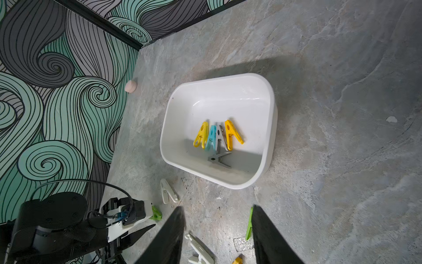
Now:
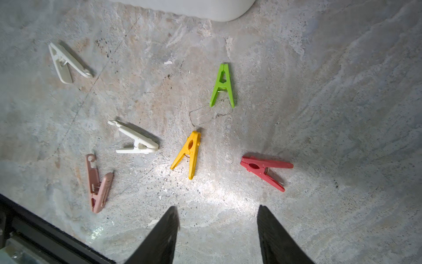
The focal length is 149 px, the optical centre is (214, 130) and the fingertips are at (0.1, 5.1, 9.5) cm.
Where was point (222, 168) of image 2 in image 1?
out of view
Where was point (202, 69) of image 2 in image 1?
[240, 207]
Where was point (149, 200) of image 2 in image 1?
out of view
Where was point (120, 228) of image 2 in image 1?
out of view
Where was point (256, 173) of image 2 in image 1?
out of view
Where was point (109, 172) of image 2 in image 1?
out of view
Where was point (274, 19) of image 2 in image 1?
[286, 177]
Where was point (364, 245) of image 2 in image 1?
out of view
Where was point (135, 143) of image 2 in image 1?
[199, 258]
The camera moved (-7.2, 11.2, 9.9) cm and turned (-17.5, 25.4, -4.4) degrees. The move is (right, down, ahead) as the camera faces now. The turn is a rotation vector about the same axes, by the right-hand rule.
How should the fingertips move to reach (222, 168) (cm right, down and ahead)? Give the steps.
Match in image 1: out of view, so can't triangulate
Depth ≈ 18.7 cm
Right of the camera ≈ 0.9 cm
Down from the camera ≈ 4.4 cm
Offset = (right, down, depth) − fingertips = (0.9, 4.4, 18.7) − (0.1, 5.1, 9.5) = (0.8, -0.7, 9.2) cm
Between the fingers? no
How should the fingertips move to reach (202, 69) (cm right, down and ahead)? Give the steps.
Match in image 1: (240, 207)
Lens distortion: small, but non-square pixels can throw off triangulation
Depth ≈ 18.7 cm
Right of the camera ≈ -1.5 cm
Down from the camera ≈ -7.1 cm
Offset = (right, down, depth) − fingertips = (-1.5, -7.1, 18.7) − (0.1, 5.1, 9.5) = (-1.6, -12.2, 9.2) cm
Between the fingers? no
